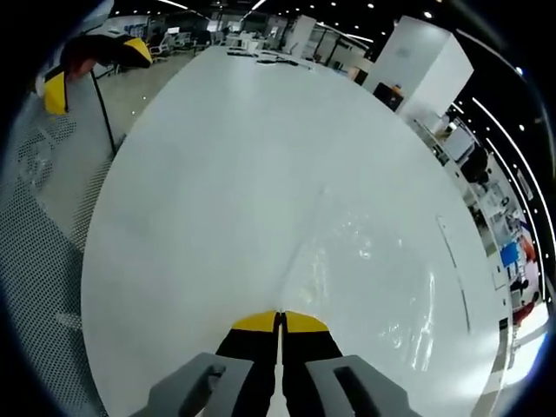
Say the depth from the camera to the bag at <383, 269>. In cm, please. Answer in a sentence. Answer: The estimated depth of the bag at <383, 269> from the camera is 18.3 centimetres.
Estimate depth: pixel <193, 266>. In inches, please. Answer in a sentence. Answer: Pixel <193, 266> is at a depth of 5.1 inches.
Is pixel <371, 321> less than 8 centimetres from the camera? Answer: no
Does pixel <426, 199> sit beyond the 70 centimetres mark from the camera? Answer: no
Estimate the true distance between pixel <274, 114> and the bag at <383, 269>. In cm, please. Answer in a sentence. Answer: Pixel <274, 114> and the bag at <383, 269> are 29.9 centimetres apart.
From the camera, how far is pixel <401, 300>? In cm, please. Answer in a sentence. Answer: The range from the camera to pixel <401, 300> is 16.9 centimetres.
